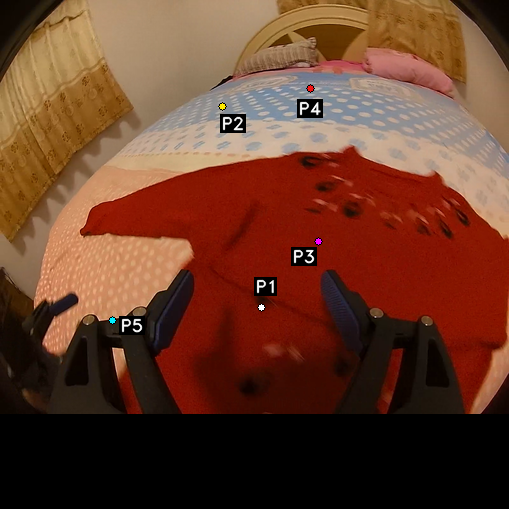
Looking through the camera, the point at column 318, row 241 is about 0.189 m away.
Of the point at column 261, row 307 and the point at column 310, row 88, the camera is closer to the point at column 261, row 307.
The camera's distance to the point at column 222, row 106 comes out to 0.639 m.
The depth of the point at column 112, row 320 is 0.062 m.
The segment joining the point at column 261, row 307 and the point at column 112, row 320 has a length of 0.120 m.
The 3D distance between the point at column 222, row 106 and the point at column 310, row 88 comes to 0.330 m.
